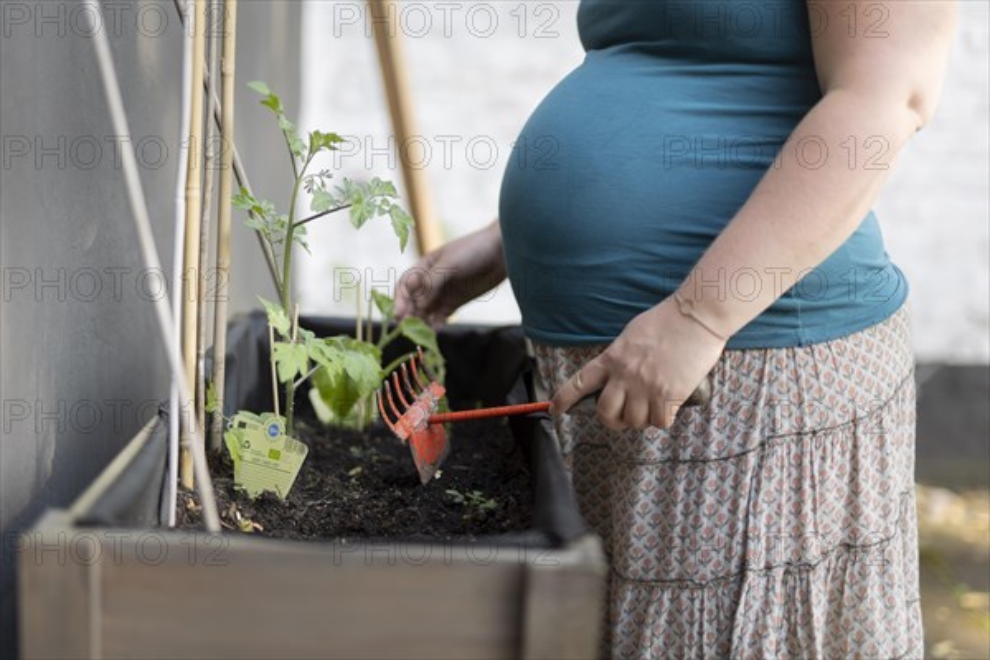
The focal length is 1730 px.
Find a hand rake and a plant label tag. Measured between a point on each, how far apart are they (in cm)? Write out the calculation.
Hand rake: pixel (431, 421), depth: about 205.2 cm
Plant label tag: pixel (263, 454), depth: about 193.6 cm
Gap in the image plane: about 18.7 cm
Depth gap = 205.2 - 193.6 = 11.6 cm
Distance = sqrt(gap in the image plane^2 + depth gap^2) = sqrt(18.7^2 + 11.6^2) = 22.0 cm
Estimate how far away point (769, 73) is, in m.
1.919
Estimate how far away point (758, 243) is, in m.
1.774
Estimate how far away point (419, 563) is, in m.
1.532
